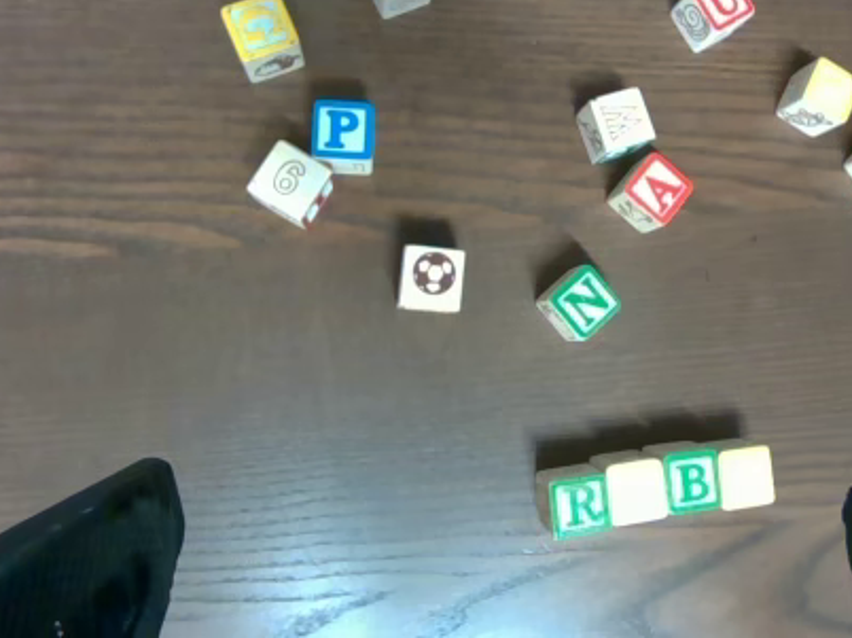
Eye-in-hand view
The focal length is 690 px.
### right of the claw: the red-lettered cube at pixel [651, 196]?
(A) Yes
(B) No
A

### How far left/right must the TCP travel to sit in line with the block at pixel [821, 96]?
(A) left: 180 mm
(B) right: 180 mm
B

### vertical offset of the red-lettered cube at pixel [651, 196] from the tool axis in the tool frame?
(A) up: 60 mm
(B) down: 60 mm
B

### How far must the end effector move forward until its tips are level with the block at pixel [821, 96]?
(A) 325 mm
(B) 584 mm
A

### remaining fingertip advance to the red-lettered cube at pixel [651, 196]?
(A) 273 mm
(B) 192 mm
A

